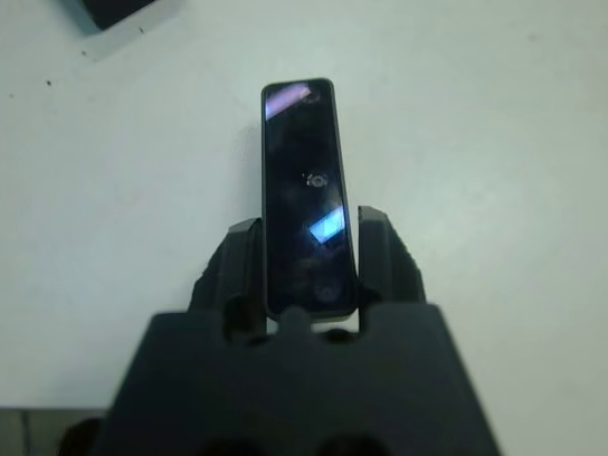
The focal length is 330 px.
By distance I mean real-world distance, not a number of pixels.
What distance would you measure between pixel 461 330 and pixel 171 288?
0.117 m

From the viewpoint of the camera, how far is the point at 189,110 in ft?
0.491

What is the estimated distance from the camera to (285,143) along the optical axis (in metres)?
0.115

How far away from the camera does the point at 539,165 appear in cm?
15.0

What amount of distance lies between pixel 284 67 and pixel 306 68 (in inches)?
0.41

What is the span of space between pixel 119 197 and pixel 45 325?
0.186 feet

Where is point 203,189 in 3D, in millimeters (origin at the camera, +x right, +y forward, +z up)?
(-43, 141, 16)

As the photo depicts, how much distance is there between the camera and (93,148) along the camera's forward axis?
0.144 meters

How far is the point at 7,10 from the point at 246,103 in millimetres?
131

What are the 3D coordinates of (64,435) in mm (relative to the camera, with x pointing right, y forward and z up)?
(-86, 116, -75)

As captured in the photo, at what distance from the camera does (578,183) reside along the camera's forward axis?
0.149 meters

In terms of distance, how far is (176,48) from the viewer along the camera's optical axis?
0.157 m

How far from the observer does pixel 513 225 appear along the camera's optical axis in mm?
144

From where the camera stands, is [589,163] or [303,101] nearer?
[303,101]

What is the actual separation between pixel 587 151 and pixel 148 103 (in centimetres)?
20.2

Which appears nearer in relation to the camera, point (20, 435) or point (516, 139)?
point (20, 435)

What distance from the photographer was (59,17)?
15.9 cm

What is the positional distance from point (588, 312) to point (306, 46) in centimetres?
17.1

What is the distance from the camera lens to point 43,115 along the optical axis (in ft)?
0.479

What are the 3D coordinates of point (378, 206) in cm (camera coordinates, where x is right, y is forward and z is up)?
(3.2, 14.3, 0.9)

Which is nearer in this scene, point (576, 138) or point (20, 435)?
point (20, 435)
